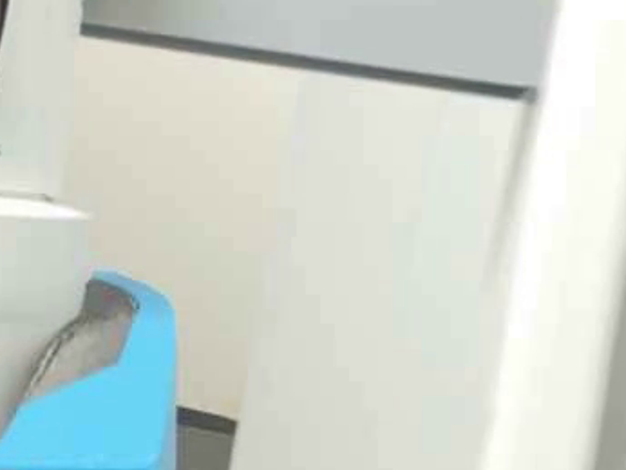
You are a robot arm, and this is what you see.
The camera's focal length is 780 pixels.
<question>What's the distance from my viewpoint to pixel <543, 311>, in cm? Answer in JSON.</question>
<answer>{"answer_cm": 16.6}</answer>
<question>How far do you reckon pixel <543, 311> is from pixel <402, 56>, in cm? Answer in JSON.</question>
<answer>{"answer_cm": 6.2}</answer>
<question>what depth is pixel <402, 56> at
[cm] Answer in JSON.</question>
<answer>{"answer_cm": 17.4}</answer>
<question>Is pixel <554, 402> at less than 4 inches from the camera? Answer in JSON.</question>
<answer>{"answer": false}</answer>
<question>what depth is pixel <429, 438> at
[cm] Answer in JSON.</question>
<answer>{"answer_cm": 28.8}</answer>
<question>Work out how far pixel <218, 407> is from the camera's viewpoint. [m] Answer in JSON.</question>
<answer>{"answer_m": 1.094}</answer>
